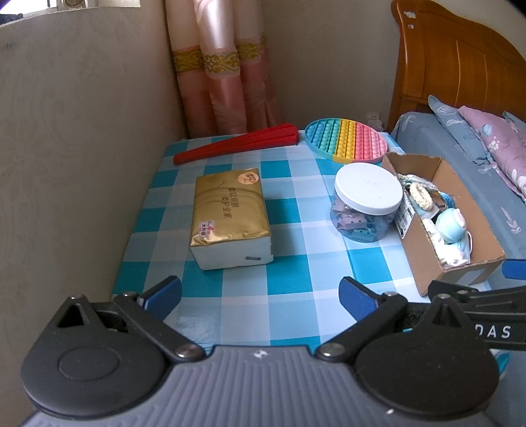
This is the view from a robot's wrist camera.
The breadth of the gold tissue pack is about nine centimetres.
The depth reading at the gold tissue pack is twenty-nine centimetres.
